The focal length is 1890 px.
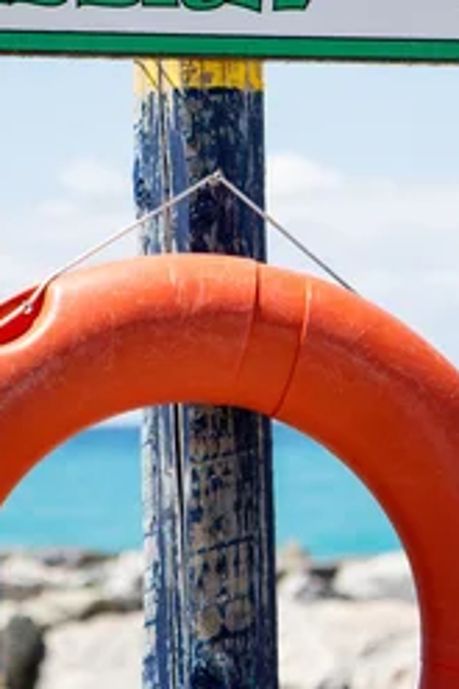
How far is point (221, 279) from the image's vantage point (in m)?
2.28

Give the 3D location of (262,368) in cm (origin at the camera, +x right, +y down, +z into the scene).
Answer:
(4, 3, 227)

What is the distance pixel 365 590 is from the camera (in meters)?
19.0

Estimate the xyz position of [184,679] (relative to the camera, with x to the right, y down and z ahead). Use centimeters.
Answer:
(-6, 42, 236)

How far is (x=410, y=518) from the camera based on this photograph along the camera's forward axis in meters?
2.32

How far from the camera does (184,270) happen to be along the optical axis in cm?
228

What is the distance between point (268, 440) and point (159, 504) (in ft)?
0.53

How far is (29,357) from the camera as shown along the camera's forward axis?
224cm

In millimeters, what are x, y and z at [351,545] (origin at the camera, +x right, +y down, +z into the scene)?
(3139, 5165, 48478)

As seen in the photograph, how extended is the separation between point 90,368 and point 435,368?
0.43 metres

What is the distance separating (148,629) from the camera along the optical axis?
2431 millimetres

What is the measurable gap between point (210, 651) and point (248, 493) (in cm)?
20

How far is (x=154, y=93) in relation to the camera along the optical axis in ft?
7.99

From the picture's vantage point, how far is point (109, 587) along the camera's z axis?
62.7 feet

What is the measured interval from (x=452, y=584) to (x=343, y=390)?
0.27 meters

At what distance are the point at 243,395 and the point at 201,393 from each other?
52 mm

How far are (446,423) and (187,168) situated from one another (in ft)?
1.51

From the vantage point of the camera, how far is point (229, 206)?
242 cm
